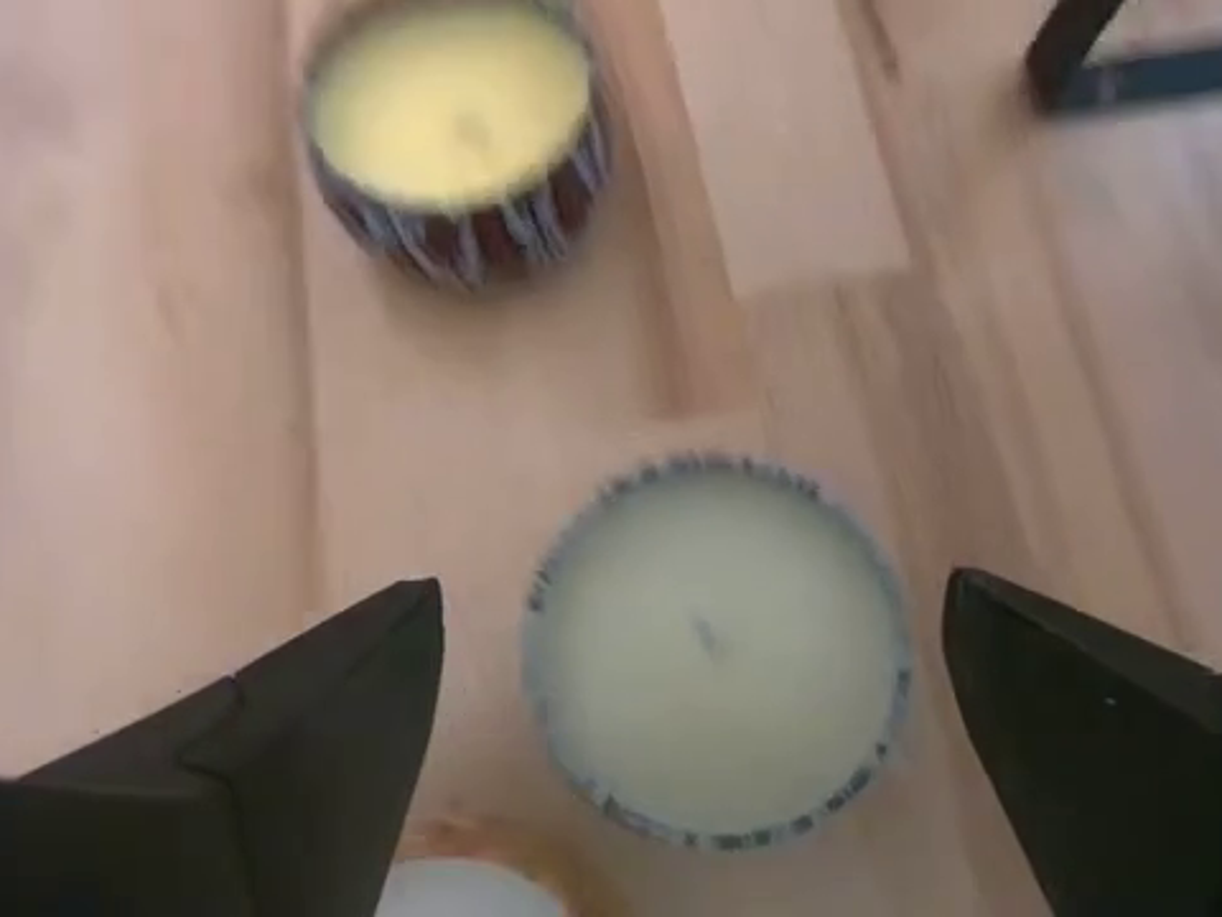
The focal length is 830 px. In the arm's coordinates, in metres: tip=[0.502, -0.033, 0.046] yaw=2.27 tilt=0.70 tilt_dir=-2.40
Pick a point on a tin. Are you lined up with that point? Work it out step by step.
Tin: at (711, 645)
Going straight down, the gripper lands at: (692, 631)
Gap right in the image ≈ 0.003 m
Gap up in the image ≈ -0.003 m
Image right, in the arm's axes = (cos(yaw), sin(yaw)) = (cos(2.27), sin(2.27)) = (-0.644, 0.765)
Image up, in the arm's axes = (-sin(yaw), cos(yaw)) = (-0.765, -0.644)
Move = gap right * image right + gap up * image up = 0.003 * (-0.644, 0.765) + (-0.003) * (-0.765, -0.644) = (0.000, 0.004) m
Target = tip + move = (0.502, -0.033) + (0.000, 0.004) = (0.502, -0.029) m
Length of the move = sqrt(0.000^2 + 0.004^2) = 0.004 m
Lined up (within 0.02 m)? 0.004 < 0.02, so yes
